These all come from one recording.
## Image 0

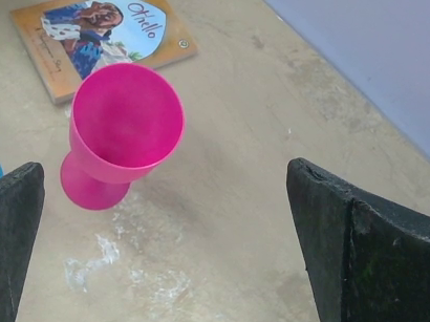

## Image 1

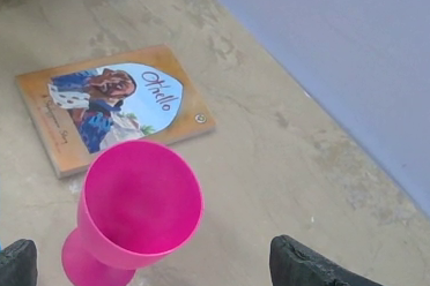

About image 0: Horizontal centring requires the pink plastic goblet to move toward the right.
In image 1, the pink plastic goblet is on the left.
